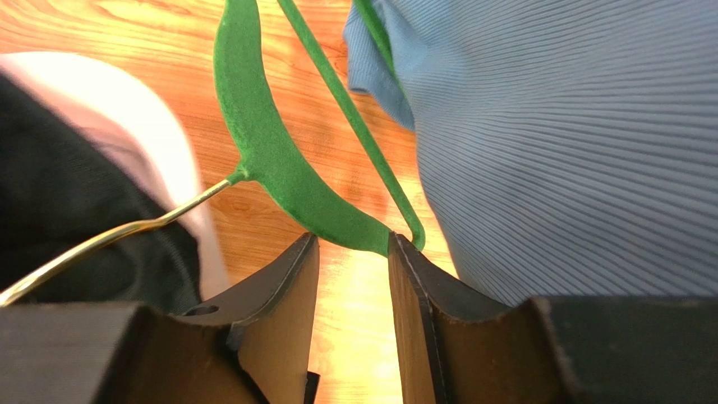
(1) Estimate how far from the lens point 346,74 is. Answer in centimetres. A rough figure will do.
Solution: 22 cm
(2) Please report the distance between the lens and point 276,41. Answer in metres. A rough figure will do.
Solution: 0.21 m
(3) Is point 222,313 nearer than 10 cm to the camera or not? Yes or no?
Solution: Yes
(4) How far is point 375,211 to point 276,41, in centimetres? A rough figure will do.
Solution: 12 cm
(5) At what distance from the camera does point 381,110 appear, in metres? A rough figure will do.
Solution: 0.22 m
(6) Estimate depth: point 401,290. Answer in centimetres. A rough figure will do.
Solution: 10 cm
